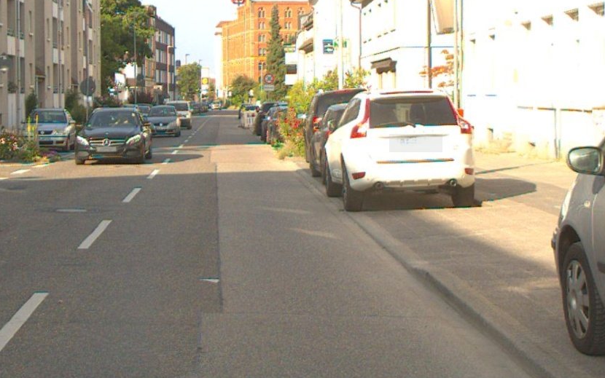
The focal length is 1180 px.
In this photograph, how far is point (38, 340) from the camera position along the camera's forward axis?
24.5ft

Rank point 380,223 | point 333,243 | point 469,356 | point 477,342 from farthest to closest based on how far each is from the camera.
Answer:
point 380,223, point 333,243, point 477,342, point 469,356

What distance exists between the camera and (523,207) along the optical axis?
15.7 m

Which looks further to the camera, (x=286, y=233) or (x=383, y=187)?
(x=383, y=187)

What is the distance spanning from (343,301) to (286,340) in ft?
5.45

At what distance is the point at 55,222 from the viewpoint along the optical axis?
15.0m

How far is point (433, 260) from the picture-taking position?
1175cm

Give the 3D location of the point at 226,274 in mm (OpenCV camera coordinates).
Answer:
(-683, 733, 10611)

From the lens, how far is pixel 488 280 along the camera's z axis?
9.83 meters

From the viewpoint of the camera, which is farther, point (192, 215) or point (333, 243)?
point (192, 215)

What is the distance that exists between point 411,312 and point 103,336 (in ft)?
8.04

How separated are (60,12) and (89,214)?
205ft

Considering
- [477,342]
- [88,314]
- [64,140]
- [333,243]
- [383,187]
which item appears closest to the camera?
[477,342]

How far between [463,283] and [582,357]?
9.03ft

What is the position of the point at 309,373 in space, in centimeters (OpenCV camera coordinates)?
(3, 100, 683)

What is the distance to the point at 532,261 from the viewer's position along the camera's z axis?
10947 mm

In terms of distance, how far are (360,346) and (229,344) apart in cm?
83

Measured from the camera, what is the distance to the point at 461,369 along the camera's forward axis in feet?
23.2

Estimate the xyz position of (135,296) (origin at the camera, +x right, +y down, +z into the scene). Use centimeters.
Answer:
(-131, 81, 924)

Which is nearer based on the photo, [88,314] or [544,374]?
[544,374]

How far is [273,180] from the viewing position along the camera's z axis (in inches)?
934

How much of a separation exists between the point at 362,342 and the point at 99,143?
23282mm

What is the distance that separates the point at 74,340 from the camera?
758 centimetres
